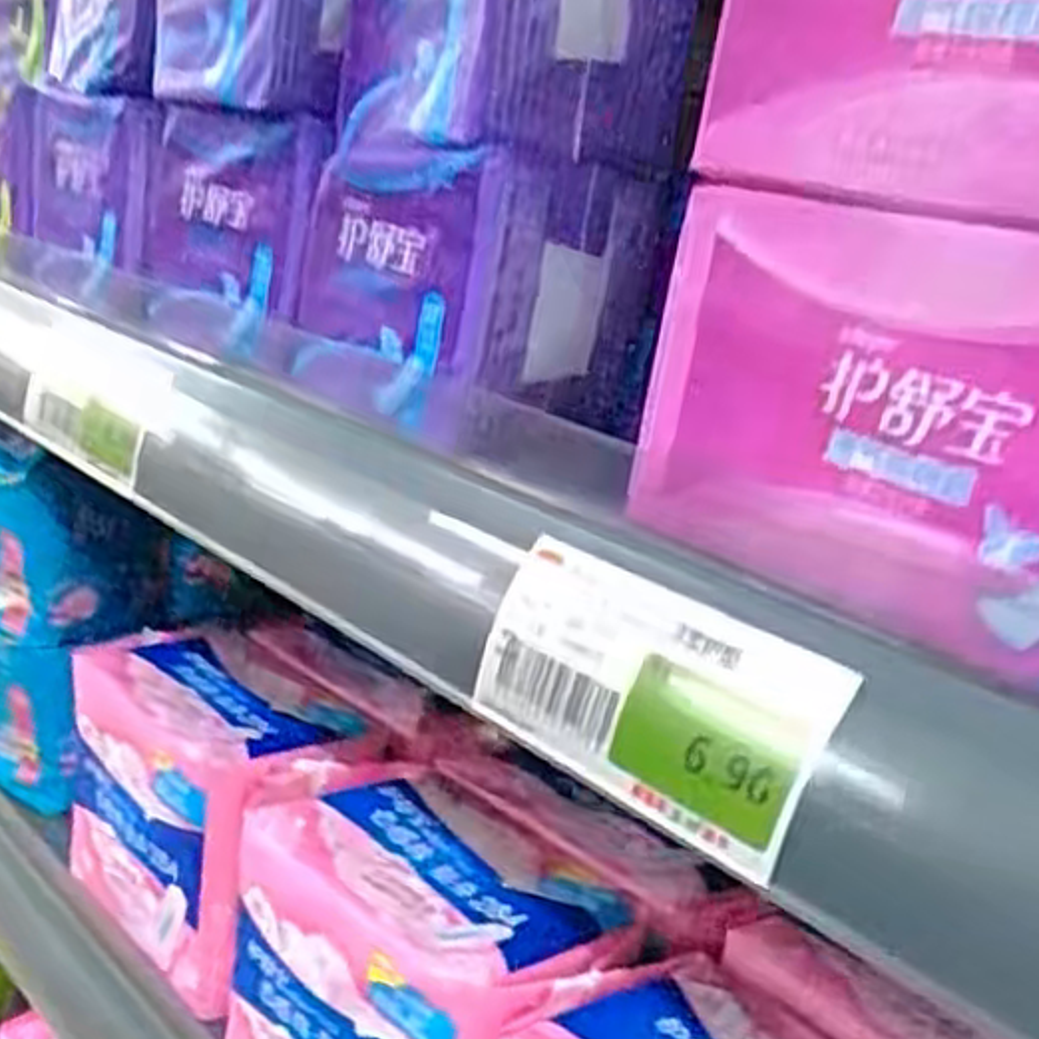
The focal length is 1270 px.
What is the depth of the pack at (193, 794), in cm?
50.8
